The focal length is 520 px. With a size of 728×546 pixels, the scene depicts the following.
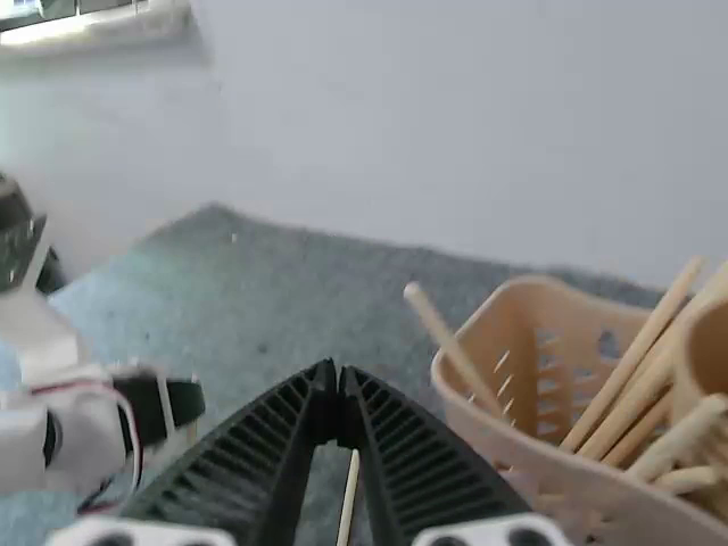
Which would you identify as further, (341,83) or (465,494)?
(341,83)

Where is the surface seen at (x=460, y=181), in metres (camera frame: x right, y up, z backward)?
(0.099, 0.086, -0.506)

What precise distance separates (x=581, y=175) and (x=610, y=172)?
0.072 ft

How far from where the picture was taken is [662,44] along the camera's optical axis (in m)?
0.355

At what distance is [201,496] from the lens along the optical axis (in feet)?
0.269

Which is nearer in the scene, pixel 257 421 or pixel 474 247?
pixel 257 421

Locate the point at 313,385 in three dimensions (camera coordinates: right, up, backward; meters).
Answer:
(-0.010, -0.026, -0.116)

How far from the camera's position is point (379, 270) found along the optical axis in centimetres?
54.7

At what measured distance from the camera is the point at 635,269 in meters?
0.461

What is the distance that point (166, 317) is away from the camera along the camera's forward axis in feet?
1.842

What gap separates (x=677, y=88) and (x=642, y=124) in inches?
1.32

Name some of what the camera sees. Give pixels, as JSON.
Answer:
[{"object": "tan slotted basket", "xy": [535, 374]}]

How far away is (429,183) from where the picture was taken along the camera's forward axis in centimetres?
52.9

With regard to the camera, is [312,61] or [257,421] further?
[312,61]

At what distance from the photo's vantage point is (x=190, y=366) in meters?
0.494

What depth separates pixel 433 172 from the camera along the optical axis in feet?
1.698

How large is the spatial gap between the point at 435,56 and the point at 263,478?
0.431m

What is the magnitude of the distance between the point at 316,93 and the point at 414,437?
0.500m
